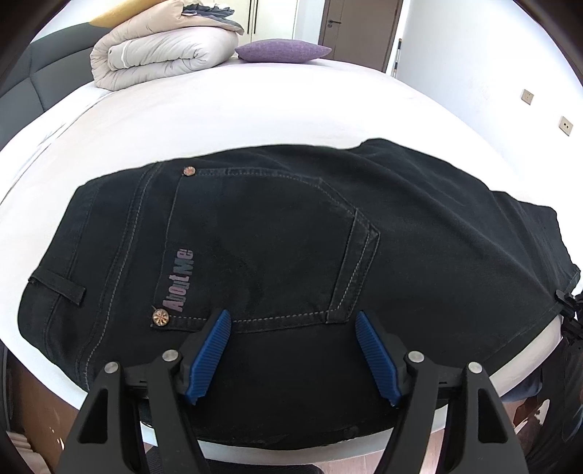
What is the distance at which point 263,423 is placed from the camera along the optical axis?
3.24 inches

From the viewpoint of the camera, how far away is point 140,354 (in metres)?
0.09

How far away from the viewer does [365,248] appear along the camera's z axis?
5.33 inches

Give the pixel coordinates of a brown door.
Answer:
(360,28)

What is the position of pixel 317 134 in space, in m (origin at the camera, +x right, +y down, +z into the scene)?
(0.038, -0.167, 0.281)

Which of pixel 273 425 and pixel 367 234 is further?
pixel 367 234

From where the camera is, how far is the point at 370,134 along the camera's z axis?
30.6cm

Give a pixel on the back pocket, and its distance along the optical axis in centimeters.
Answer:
[262,248], 13.4 centimeters

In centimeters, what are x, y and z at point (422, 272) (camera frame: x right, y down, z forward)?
(8.8, 1.3, 12.9)

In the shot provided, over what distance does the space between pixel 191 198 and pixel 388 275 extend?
143mm

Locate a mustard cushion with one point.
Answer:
(109, 14)

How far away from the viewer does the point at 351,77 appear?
62.7 cm

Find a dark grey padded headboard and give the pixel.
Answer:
(26,91)

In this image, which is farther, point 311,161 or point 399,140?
point 399,140

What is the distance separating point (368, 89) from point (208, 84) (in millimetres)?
478

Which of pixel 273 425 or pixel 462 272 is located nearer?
pixel 273 425

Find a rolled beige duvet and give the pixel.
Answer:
(157, 58)

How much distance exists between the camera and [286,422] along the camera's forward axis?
3.29 inches

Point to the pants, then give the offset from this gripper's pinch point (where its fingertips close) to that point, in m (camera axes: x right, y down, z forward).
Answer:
(291, 237), offset (0.001, -0.044, 0.009)

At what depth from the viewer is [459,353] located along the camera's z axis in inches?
3.99

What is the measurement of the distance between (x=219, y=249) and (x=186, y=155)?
16.9 centimetres

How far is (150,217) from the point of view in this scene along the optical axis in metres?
0.13

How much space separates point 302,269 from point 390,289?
5.5cm
